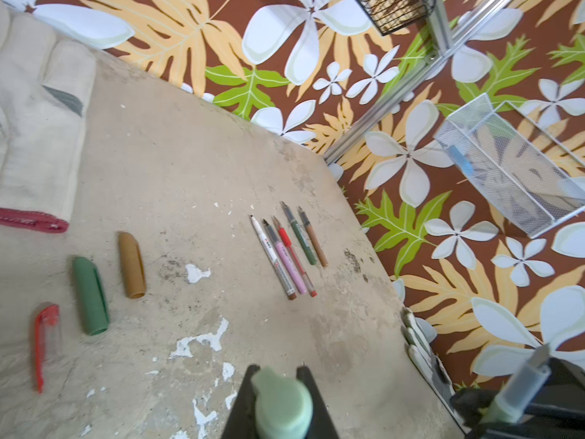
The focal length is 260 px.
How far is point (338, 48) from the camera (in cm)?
56.2
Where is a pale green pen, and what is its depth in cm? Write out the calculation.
Pixel: (288, 212)
Edge pixels: (283, 202), (314, 264)
Span in pixels = √((314 − 283)² + (264 − 202)²) = 69 px
True span ≈ 12.2 cm
Distance = focal length × true span / span in pixels = 260 × 12.2 / 69 = 46.0 cm
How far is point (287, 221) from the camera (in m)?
0.472
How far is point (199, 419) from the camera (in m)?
0.216
